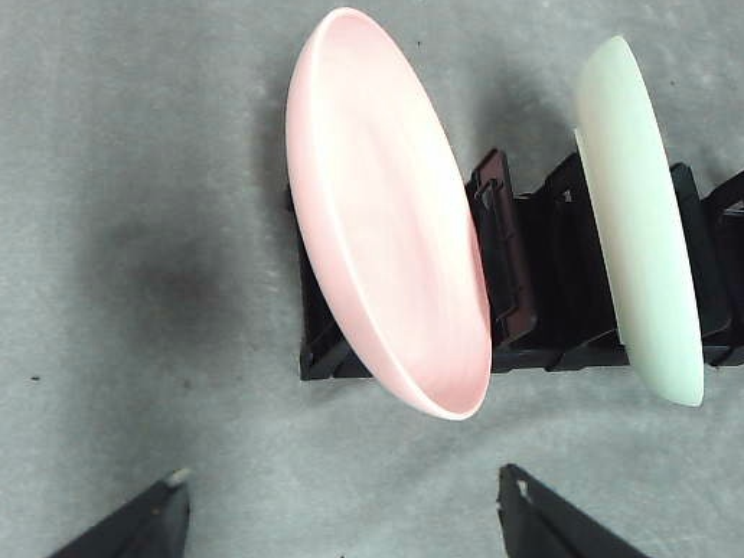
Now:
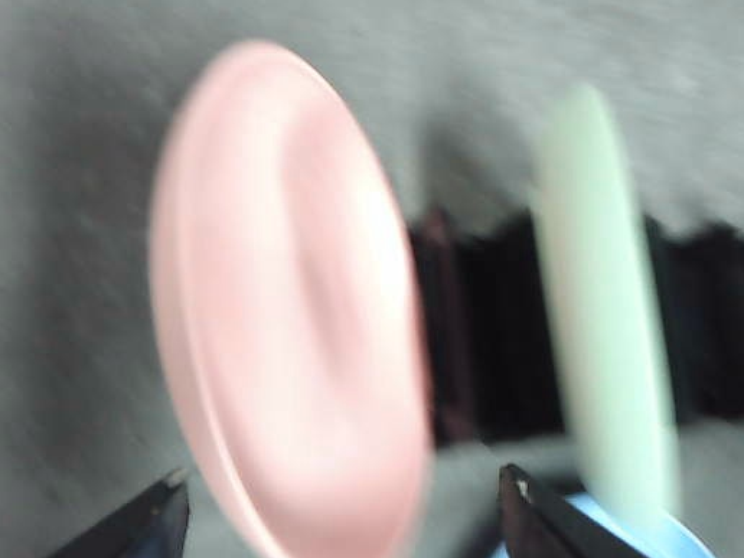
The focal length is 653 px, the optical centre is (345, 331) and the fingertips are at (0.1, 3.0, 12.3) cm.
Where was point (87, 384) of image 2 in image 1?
[212, 302]
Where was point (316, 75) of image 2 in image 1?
[389, 39]
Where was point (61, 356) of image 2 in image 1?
[192, 281]
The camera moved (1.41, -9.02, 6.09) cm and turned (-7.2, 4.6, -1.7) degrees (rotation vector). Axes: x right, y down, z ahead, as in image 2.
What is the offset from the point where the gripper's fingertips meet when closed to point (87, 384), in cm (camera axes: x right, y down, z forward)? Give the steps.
In image 1: (212, 302)
Lens distortion: small
Without the rotation = (212, 302) rotated by (7.2, -4.6, 1.7) degrees = (156, 213)
Shift in y = 213 − 384 = -171 px
Pixels from centre = 213 − 331 = -118 px
Depth = (focal length × move down − pixels from centre × move ahead) ÷ shift = (653 × (-9.02) − (-118) × 6.09) ÷ (-171) = (-5890.06 − (-718.62)) ÷ (-171) = -5171.44 ÷ (-171) = 30.2 cm
Right of the camera = (x − centre x) × depth ÷ focal length = (87 − 345) × 30.2 ÷ 653 = -11.9 cm
Down from the camera = (y − centre y) × depth ÷ focal length = (384 − 331) × 30.2 ÷ 653 = 2.5 cm
Offset = (right, down, depth) − fingertips = (-11.9, 2.5, 30.2) − (0.1, 3.0, 12.3) = (-12.0, -0.5, 17.9) cm
Would closing now pinch that exact spot? no
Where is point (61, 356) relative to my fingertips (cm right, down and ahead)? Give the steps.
In image 1: (192, 281)
Lens distortion: small
Without the rotation = (192, 281) rotated by (7.2, -4.6, 1.7) degrees = (135, 190)
Shift in y = 190 − 356 = -166 px
Pixels from centre = 190 − 331 = -141 px
Depth = (focal length × move down − pixels from centre × move ahead) ÷ shift = (653 × (-9.02) − (-141) × 6.09) ÷ (-166) = (-5890.06 − (-858.69)) ÷ (-166) = -5031.37 ÷ (-166) = 30.3 cm
Right of the camera = (x − centre x) × depth ÷ focal length = (61 − 345) × 30.3 ÷ 653 = -13.2 cm
Down from the camera = (y − centre y) × depth ÷ focal length = (356 − 331) × 30.3 ÷ 653 = 1.2 cm
Offset = (right, down, depth) − fingertips = (-13.2, 1.2, 30.3) − (0.1, 3.0, 12.3) = (-13.3, -1.8, 18.0) cm
Would closing now pinch that exact spot? no
